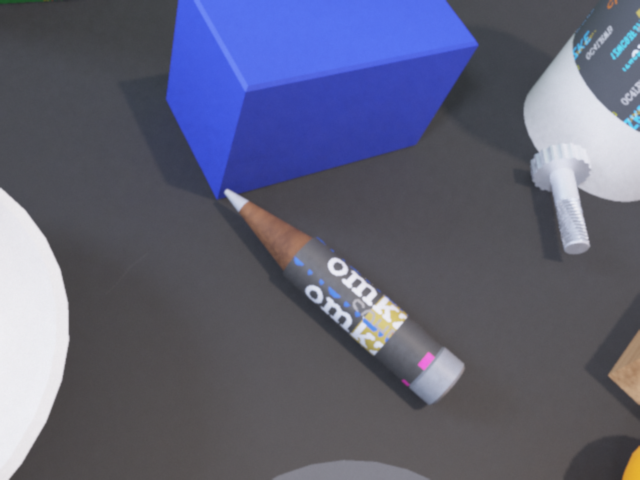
Q1. If you measured straight from the bolt at pixel (562, 180) to the point at (245, 109) with a ruler, what would you get? I need it in m. Roughly is fine.
A1. 0.15 m

Q2. If you measured straight from the marker at pixel (356, 305) to the block at pixel (308, 82) with a ruler, what would you get? I need it in m. Roughly is fine.
A2. 0.07 m

Q3. If you measured straight from the point at (95, 12) to the point at (350, 51) with a ruler, what would you get? I need it in m. Roughly is fine.
A3. 0.12 m

Q4. If you measured straight from the point at (296, 119) to the point at (562, 170) with a ruler, what would you get? I need it in m. Roughly is fine.
A4. 0.12 m

Q5. If you measured straight from the point at (181, 390) to the point at (401, 83) with a ruler, what would you get? I need it in m. Roughly is fine.
A5. 0.13 m

Q6. Looking at this photo, what's the depth of the block at pixel (308, 82)? I need it in m. Roughly is fine.
A6. 0.21 m

